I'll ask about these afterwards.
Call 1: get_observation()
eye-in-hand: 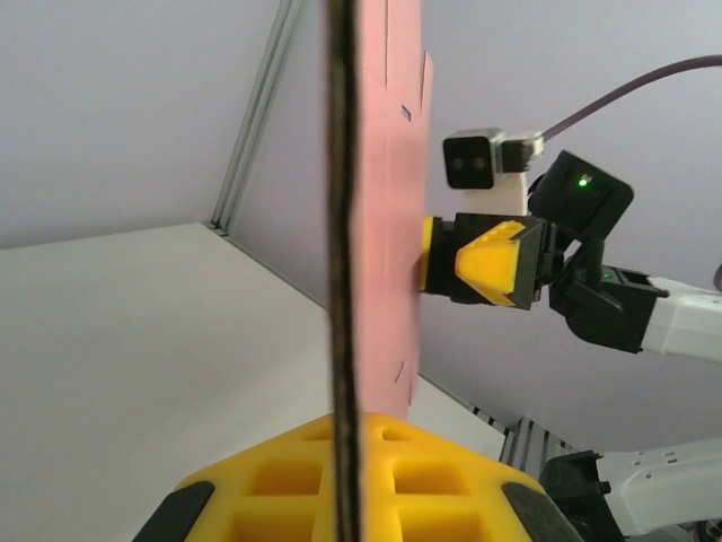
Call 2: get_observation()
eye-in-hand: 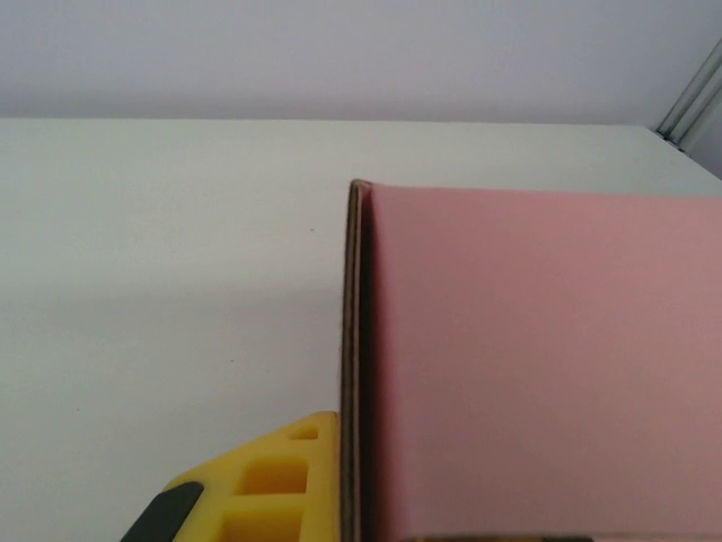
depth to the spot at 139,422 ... 21 centimetres
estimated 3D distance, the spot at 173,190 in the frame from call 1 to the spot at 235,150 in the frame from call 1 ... 16 centimetres
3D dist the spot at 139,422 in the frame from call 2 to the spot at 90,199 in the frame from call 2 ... 18 centimetres
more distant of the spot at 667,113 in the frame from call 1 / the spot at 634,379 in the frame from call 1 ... the spot at 634,379 in the frame from call 1
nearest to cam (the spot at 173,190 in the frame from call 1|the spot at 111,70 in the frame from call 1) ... the spot at 111,70 in the frame from call 1
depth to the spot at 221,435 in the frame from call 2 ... 22 centimetres
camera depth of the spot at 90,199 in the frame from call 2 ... 32 centimetres
